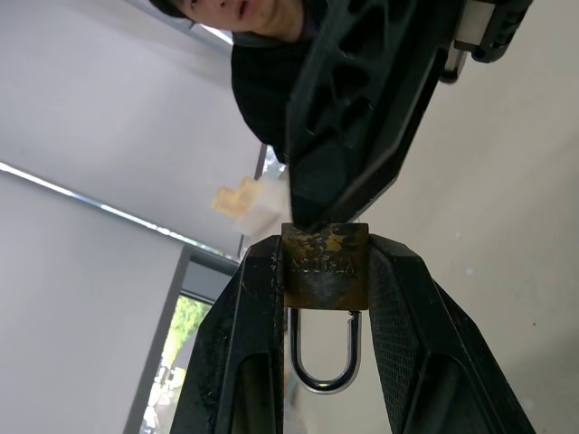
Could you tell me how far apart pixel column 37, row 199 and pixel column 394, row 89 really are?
1.00 m or so.

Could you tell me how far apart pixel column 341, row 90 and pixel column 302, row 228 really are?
0.04 m or so.

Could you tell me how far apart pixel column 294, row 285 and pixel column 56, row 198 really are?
0.97 m or so.

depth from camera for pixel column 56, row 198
Close to 0.87 m.

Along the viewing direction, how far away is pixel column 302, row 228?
0.09 m or so.

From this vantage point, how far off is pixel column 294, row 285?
It's roughly 0.10 m from the lens.

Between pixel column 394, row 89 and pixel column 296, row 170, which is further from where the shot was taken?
Probably pixel column 296, row 170.

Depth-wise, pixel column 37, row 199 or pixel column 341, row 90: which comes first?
Pixel column 341, row 90, it seems.

